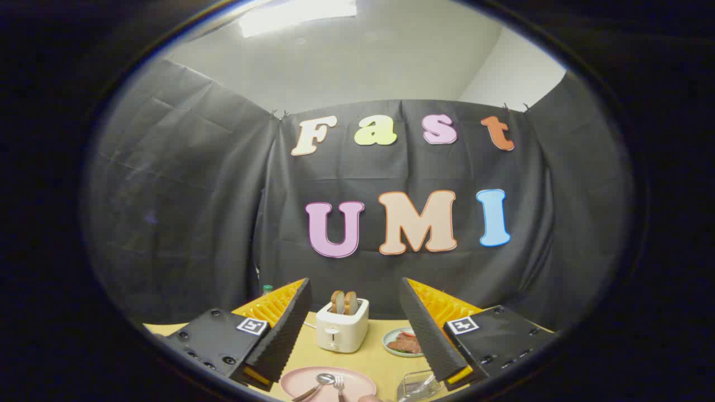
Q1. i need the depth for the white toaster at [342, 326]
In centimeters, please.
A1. 37.0

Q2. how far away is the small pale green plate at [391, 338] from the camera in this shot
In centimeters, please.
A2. 44.2

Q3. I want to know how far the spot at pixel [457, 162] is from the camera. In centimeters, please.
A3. 77.7

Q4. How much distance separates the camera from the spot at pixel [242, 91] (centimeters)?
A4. 111.8

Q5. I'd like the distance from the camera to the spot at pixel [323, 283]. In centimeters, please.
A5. 80.0

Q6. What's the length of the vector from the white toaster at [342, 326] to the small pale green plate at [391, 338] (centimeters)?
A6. 21.4

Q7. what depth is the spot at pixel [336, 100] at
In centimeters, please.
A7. 126.8

